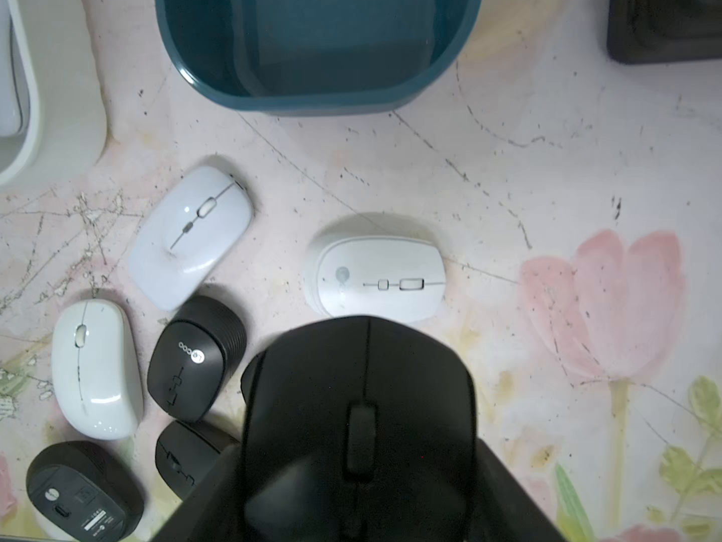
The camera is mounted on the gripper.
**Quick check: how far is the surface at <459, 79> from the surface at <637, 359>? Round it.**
8in

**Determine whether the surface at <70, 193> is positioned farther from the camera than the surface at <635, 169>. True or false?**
true

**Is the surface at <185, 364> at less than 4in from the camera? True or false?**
false

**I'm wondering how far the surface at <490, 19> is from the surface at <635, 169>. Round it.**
5in

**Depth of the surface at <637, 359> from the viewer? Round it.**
9in

